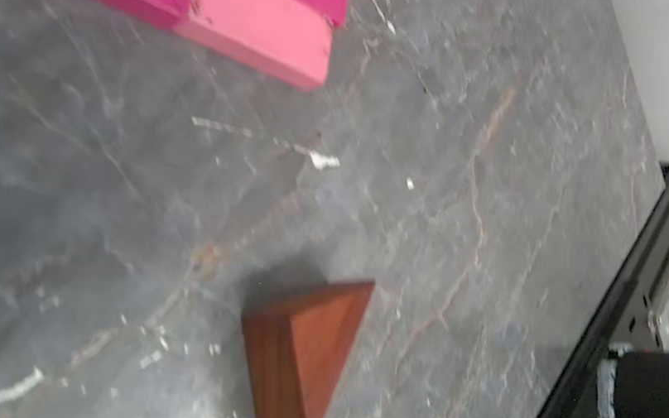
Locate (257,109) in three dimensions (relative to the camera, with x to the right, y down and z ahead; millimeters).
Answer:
(-29, -38, 227)

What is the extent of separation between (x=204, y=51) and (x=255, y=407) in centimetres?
12.3

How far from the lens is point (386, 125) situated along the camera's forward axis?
0.898ft

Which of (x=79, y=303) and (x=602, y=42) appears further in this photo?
(x=602, y=42)

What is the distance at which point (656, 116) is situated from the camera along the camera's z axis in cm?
56.1

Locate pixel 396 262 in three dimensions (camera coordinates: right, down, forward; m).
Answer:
(0.031, 0.023, 0.269)

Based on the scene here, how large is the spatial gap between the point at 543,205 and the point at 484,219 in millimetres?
71

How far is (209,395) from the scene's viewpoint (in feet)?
0.680

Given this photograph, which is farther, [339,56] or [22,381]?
[339,56]

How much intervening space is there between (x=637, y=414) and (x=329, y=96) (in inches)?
10.85

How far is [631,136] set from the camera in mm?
483

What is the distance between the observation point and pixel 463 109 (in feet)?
1.035

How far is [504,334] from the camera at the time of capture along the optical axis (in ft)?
1.047

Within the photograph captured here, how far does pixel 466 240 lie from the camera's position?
1.004ft

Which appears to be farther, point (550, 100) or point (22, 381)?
point (550, 100)

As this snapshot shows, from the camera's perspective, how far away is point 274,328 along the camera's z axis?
202mm

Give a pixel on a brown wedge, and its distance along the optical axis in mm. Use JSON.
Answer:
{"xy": [301, 360], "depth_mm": 196}

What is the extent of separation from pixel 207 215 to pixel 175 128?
31mm
